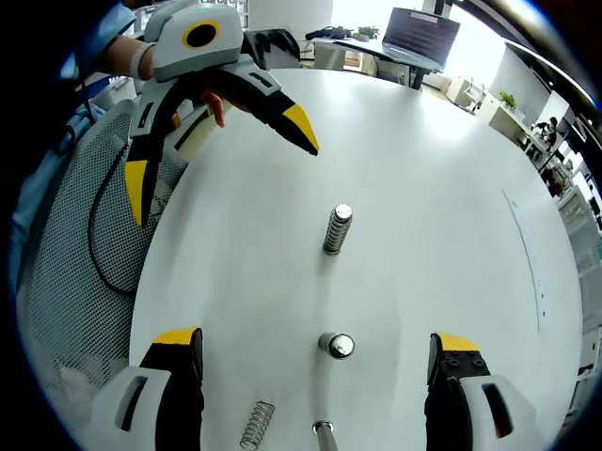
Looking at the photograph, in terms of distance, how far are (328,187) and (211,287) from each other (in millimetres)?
159

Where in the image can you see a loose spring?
(256, 426)

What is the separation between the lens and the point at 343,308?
15.7cm

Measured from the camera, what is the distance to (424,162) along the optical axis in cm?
25.4

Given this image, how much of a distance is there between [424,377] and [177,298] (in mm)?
240

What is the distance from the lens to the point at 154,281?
15.5 cm

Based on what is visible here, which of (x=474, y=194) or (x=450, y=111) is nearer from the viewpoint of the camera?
(x=474, y=194)

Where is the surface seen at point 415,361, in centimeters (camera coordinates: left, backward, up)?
(-9.3, -13.5, -10.9)

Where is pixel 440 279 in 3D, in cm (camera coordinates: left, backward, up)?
(-13.4, -17.1, -4.2)

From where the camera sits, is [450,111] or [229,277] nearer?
[229,277]

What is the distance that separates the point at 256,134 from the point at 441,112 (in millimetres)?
509

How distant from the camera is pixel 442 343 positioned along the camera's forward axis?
7.9 centimetres

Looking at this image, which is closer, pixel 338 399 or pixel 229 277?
pixel 338 399

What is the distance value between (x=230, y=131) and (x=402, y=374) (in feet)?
1.25

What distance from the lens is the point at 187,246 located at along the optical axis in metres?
0.17

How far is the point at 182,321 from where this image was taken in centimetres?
14.2

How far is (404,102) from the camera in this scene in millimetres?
368

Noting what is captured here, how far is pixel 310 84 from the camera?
14.72 inches
